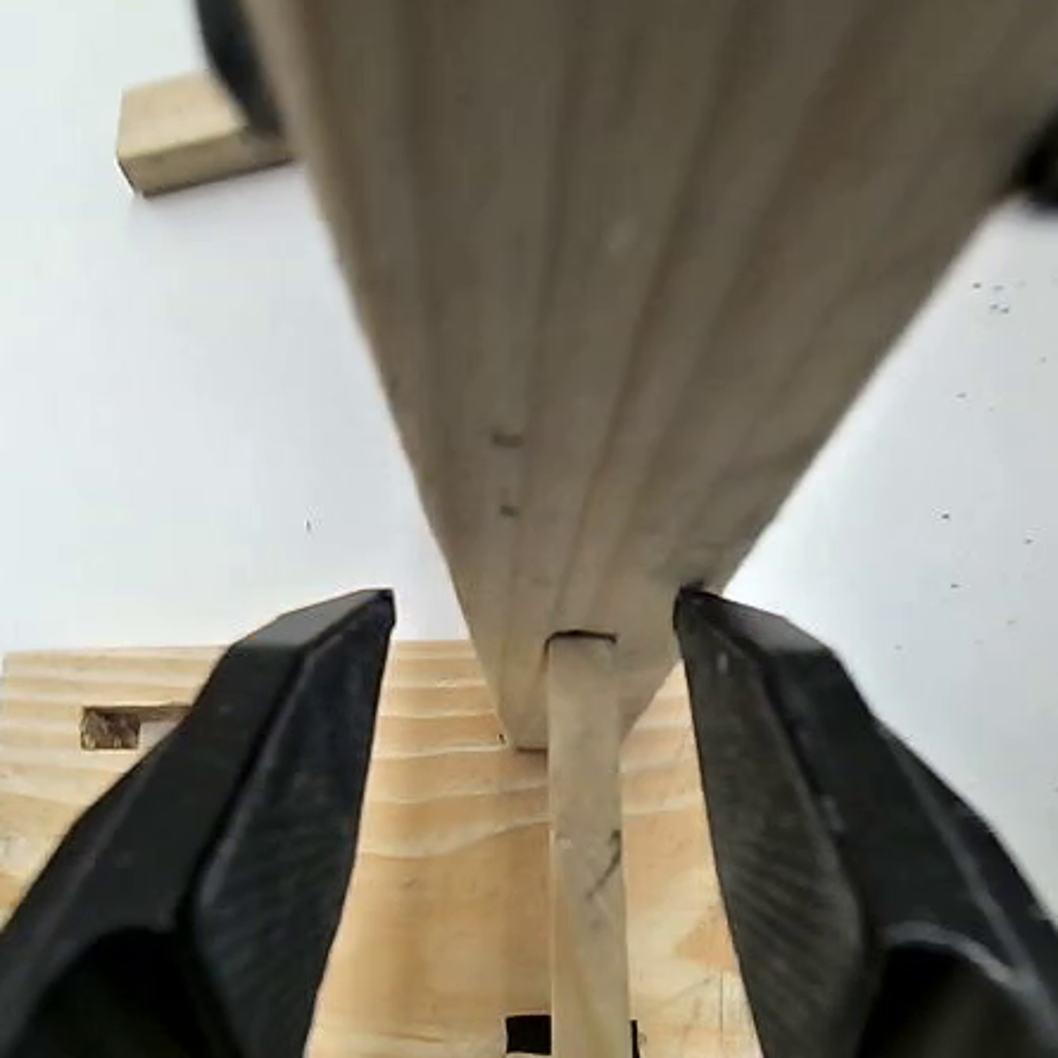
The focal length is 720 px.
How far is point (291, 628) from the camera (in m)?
0.08
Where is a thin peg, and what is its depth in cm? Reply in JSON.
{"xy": [581, 871], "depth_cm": 10.1}
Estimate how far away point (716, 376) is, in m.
0.06
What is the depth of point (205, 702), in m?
0.07
